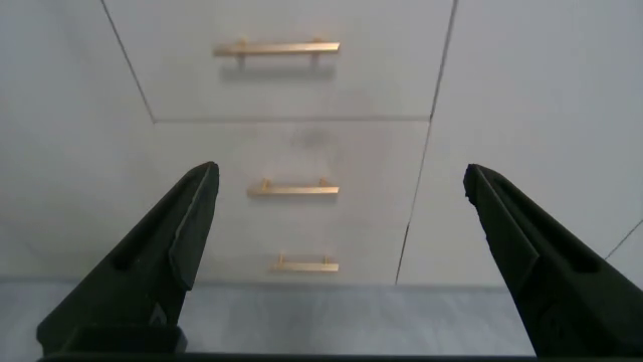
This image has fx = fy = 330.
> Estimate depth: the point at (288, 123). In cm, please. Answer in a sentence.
The point at (288, 123) is at a depth of 47.7 cm.
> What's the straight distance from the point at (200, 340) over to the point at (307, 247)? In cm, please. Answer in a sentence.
The point at (200, 340) and the point at (307, 247) sit about 32.9 cm from each other.
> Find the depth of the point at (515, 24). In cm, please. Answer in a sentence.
The camera depth at the point at (515, 24) is 37.7 cm.
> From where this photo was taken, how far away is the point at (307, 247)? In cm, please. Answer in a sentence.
The camera is separated from the point at (307, 247) by 69.6 cm.
